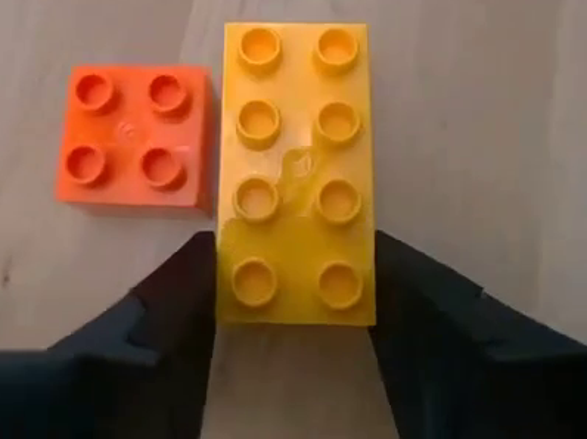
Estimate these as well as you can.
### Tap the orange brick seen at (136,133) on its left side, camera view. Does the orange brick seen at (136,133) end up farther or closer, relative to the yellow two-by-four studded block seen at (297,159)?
closer

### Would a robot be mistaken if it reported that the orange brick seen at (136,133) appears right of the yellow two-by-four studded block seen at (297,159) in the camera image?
yes

